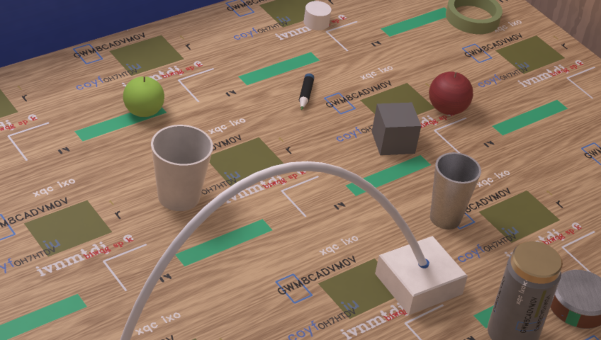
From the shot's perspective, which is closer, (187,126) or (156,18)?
(187,126)

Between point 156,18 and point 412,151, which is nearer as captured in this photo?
point 412,151

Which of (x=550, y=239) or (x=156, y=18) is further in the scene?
(x=156, y=18)

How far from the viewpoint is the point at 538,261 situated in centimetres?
161.4

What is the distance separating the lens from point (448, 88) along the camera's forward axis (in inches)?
79.27

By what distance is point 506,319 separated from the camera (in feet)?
5.441

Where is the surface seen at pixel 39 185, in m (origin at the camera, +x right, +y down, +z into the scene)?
(-0.375, 0.023, 1.833)

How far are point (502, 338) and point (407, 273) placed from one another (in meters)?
0.154

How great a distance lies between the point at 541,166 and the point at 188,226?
0.769 m

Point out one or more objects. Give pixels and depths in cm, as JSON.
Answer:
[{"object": "cube", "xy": [396, 128], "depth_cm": 193.3}]

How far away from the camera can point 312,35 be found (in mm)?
2180

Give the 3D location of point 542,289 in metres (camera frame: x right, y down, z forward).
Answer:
(0.305, 0.150, 1.607)

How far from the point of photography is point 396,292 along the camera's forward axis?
1734 millimetres

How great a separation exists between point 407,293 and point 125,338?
41.5cm

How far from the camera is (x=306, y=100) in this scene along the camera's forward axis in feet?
6.646

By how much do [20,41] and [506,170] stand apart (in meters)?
0.814

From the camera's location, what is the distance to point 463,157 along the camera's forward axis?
1.831 metres

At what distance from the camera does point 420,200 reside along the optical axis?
6.226ft
